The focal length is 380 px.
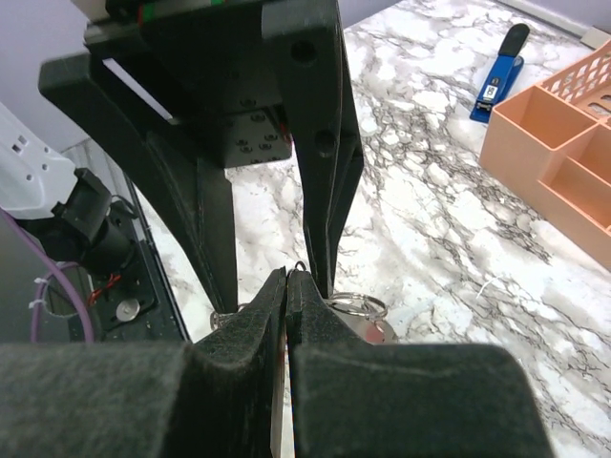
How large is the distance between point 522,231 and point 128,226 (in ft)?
1.66

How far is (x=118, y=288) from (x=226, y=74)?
0.42 meters

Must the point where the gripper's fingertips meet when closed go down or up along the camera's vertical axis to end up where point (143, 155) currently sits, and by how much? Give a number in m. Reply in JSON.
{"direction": "up", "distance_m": 0.046}

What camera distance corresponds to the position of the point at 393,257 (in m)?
0.43

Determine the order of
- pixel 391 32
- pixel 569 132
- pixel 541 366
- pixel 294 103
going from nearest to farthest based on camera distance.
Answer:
pixel 294 103, pixel 541 366, pixel 569 132, pixel 391 32

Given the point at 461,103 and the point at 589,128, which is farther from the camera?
the point at 461,103

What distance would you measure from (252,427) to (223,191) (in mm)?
145

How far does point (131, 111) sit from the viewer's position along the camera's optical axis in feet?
0.42

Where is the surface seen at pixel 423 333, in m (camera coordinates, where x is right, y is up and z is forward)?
(0.119, -0.105, 0.382)

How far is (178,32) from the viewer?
115 mm

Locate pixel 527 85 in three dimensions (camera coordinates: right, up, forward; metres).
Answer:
(0.322, 0.213, 0.544)

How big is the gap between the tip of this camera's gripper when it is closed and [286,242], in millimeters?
323

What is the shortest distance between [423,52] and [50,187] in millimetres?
578

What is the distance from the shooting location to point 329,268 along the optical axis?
6.47 inches

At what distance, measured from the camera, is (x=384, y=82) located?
0.60m

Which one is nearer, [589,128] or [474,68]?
[589,128]

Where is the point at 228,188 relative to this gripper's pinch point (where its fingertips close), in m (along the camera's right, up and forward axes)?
(-0.035, 0.041, 0.050)

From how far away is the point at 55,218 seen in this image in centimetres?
37.1

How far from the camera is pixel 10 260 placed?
53.9 cm

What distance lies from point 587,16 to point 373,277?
1.841 ft

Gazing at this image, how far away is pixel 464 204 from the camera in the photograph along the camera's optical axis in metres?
0.45

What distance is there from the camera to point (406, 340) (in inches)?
15.04

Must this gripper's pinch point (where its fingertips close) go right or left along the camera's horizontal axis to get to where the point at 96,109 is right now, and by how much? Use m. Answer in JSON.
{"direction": "left", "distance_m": 0.063}

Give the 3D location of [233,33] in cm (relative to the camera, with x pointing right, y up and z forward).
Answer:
(-2.3, 6.1, 11.6)

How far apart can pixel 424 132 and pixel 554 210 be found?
200mm

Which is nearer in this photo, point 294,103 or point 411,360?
point 411,360

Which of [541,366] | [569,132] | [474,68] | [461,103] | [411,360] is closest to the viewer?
[411,360]
